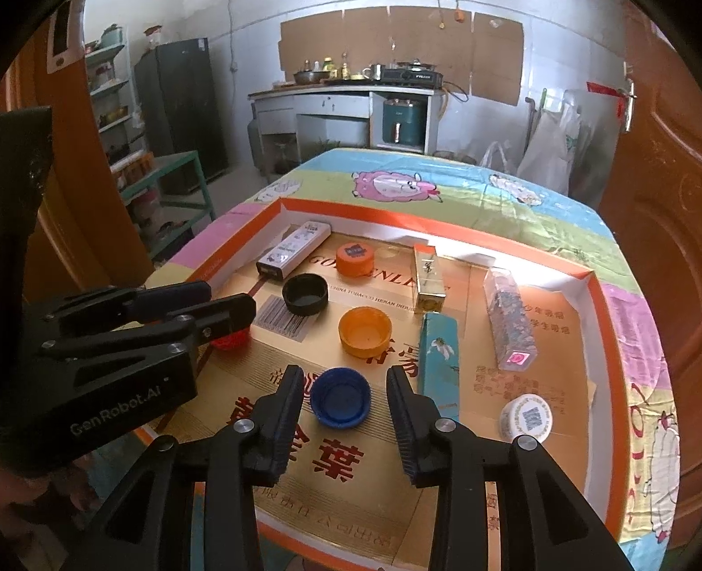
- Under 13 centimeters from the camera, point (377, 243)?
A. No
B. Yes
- A. No
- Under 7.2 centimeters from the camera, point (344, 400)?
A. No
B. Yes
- A. No
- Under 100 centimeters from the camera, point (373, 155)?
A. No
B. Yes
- B. Yes
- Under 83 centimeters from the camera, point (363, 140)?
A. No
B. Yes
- A. No
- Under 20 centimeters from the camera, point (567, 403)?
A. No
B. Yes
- B. Yes
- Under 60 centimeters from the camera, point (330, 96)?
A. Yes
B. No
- B. No
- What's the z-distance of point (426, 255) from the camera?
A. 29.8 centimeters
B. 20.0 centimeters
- B. 20.0 centimeters
